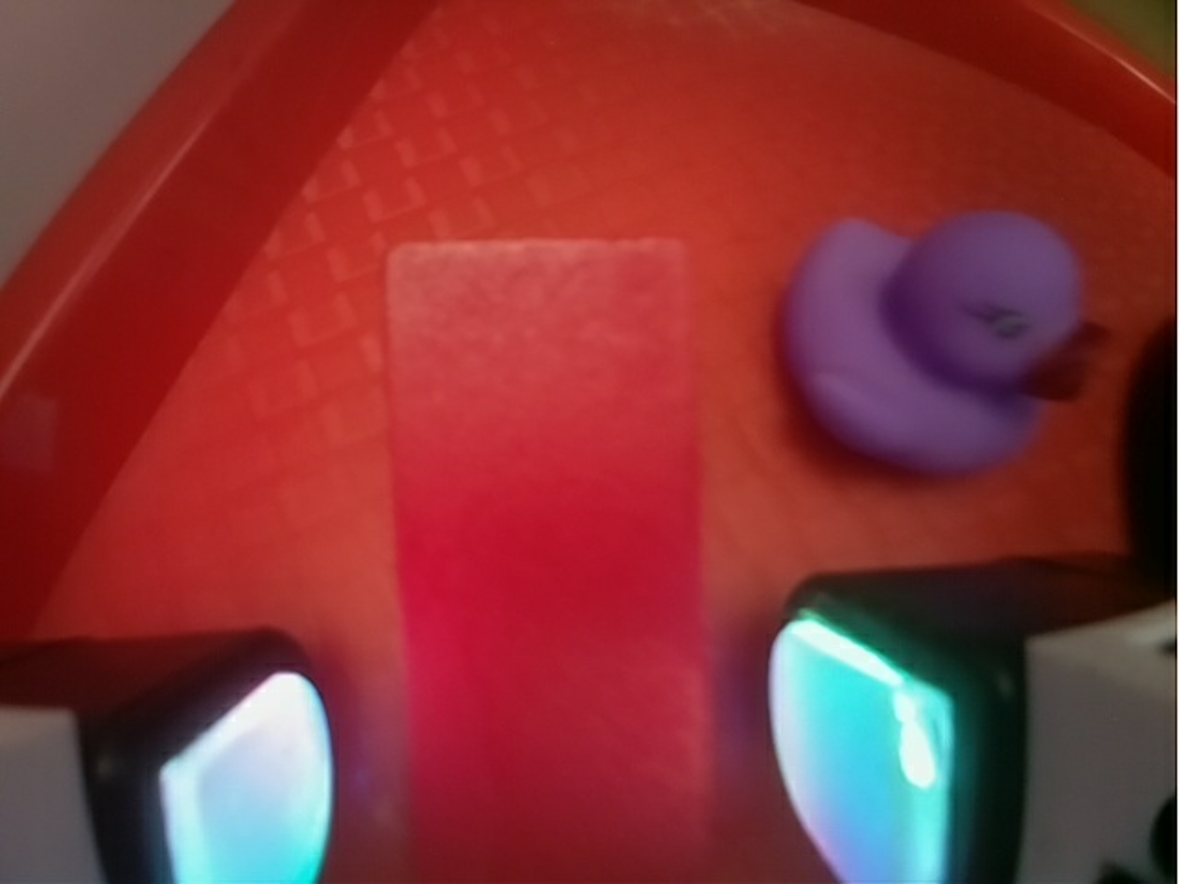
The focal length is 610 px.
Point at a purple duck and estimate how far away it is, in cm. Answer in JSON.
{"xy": [927, 345], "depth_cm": 6.7}
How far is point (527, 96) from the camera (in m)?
0.101
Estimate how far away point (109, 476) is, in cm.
7.7
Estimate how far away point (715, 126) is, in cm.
10.1
